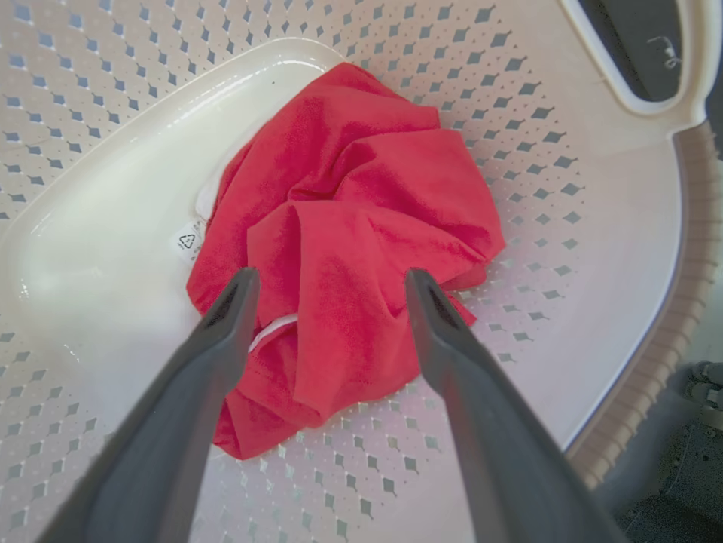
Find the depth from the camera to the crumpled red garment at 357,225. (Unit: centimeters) Approx. 14.2 cm.
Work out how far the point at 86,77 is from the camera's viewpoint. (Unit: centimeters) Approx. 14.0 cm.
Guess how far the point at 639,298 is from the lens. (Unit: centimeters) Approx. 13.9 cm.
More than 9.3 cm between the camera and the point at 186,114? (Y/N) Y.
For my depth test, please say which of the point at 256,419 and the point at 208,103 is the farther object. The point at 208,103.
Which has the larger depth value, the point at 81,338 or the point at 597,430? The point at 81,338.
